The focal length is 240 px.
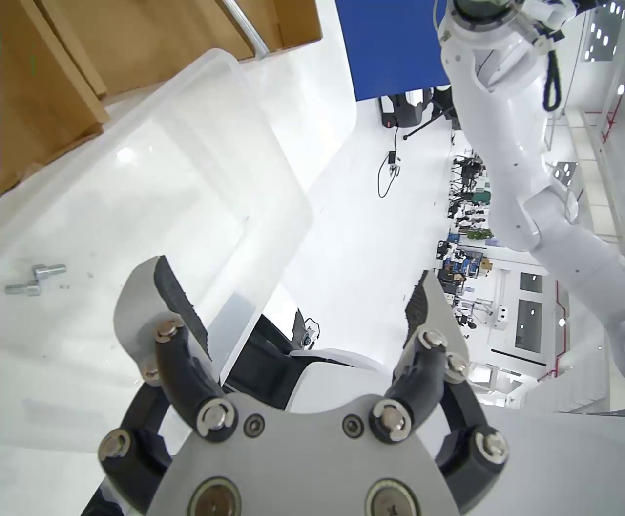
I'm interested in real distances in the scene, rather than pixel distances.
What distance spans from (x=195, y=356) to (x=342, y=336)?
241.9 centimetres

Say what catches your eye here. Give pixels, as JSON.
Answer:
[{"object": "clear plastic tray", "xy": [274, 160]}]

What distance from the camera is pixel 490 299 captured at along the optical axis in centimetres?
542.8

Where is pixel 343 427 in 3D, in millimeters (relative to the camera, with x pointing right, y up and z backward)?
(10, -43, -60)

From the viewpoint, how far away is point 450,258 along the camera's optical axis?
19.261ft

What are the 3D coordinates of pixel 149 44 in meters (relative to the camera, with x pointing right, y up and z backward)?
(-0.148, 0.209, -0.204)

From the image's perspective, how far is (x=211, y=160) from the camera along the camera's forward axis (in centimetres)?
28.4

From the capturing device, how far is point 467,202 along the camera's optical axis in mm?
5470

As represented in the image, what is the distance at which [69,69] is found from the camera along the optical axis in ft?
0.408

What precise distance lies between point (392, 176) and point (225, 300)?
2.928 m

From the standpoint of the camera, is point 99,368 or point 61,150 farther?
point 99,368

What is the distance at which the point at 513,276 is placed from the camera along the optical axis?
5.214 metres

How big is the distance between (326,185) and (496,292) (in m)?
5.913

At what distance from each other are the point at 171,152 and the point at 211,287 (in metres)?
0.167

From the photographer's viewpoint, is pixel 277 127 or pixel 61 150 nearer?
pixel 61 150

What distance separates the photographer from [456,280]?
5.829 metres

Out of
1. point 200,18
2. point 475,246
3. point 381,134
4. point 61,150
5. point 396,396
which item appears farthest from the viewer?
point 475,246

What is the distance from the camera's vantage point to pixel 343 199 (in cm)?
189.8
